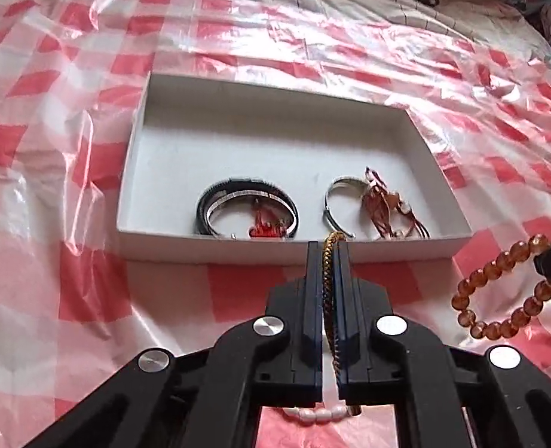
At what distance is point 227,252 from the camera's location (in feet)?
0.811

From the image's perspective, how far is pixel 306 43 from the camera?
1.772 feet

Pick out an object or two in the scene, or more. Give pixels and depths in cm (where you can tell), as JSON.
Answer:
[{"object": "white shallow box", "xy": [132, 154], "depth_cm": 27.8}, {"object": "amber bead bracelet", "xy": [496, 294]}, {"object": "thin braided cord bracelet", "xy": [330, 309]}, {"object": "white bead bracelet", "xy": [317, 415]}, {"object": "red charm", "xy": [268, 229], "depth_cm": 28.7}]

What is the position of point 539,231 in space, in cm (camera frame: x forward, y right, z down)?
(34.3, 29.7, 2.1)

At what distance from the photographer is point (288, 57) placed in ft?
1.627

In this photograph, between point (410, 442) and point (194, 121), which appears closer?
point (410, 442)

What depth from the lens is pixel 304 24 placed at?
1.941 ft

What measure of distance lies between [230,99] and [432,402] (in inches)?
13.49

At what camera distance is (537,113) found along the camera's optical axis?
1.890 ft

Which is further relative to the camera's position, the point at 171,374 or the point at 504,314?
the point at 504,314

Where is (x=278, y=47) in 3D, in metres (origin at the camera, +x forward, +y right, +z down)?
(0.511, 0.000, -0.264)

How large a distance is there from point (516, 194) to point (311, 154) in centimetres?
25.3

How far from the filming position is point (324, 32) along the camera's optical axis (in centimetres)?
58.9

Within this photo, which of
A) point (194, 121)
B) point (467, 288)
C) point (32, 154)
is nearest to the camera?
point (467, 288)

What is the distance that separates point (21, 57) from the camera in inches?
13.41

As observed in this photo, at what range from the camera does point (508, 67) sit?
27.84 inches

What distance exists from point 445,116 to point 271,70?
256 mm

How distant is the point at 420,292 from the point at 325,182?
5.24 inches
